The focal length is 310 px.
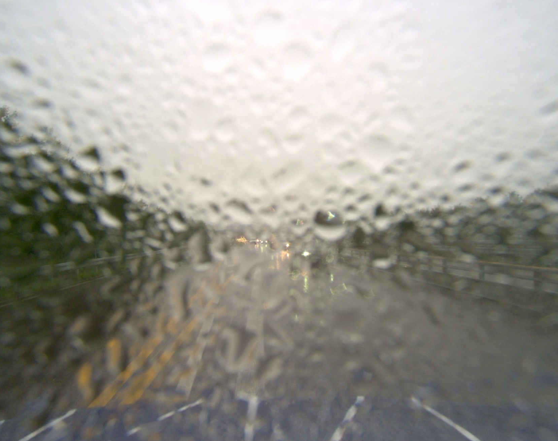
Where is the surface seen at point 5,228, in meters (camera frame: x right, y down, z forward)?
(-12.29, 0.34, 12.89)

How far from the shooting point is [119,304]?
26.1 feet

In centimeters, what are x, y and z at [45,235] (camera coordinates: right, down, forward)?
(-1303, 82, 1609)

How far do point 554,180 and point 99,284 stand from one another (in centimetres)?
5418

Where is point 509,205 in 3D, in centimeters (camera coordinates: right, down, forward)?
(3533, -211, 5054)

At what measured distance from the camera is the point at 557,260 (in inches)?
590

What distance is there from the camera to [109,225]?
1017 inches

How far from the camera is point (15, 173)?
14708mm

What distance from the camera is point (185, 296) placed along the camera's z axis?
29.4 ft

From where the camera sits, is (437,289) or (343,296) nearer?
(343,296)

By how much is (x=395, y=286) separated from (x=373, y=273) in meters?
3.71

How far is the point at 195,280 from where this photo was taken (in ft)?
41.0

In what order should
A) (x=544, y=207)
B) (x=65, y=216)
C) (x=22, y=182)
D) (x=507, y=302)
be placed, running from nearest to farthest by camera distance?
(x=507, y=302) → (x=22, y=182) → (x=65, y=216) → (x=544, y=207)

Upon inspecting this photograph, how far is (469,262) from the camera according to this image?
18.2 m

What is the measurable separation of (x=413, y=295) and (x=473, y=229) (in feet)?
179

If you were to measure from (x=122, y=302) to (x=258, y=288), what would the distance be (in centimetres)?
422

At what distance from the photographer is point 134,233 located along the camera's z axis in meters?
32.6

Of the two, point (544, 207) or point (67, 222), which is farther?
point (544, 207)

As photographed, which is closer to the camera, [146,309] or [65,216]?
[146,309]

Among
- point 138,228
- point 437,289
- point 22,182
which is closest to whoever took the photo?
point 437,289

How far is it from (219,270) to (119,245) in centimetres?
1627

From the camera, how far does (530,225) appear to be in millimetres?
45863

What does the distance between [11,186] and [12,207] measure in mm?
3720
